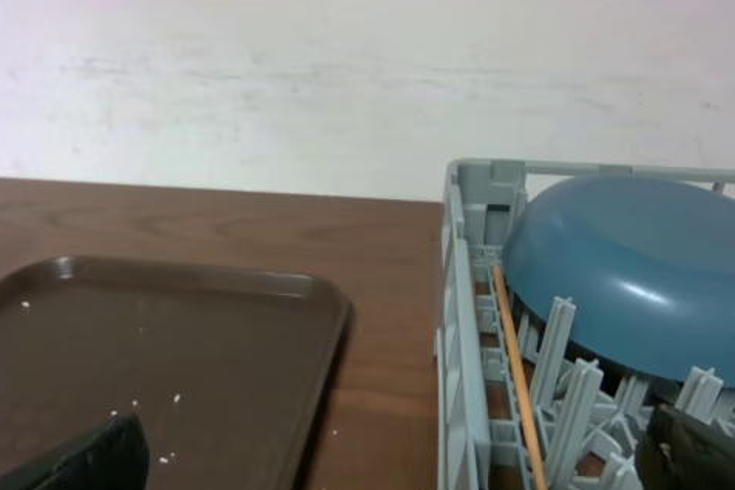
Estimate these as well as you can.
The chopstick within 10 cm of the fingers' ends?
no
